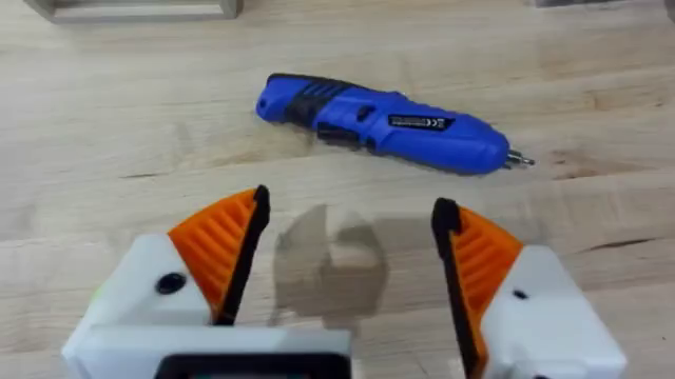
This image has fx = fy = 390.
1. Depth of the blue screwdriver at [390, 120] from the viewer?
Around 29.9cm.
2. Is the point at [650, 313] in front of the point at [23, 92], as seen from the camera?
Yes.
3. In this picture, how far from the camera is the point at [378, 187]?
The camera is 32.8cm from the point at [378, 187].
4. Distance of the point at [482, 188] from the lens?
Around 32.4cm.
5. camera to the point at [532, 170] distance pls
Depth: 32.7cm.
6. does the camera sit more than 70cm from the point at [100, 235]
No.
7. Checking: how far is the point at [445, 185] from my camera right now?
About 32.6cm from the camera.
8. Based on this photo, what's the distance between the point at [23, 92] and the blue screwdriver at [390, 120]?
About 34.4cm apart.
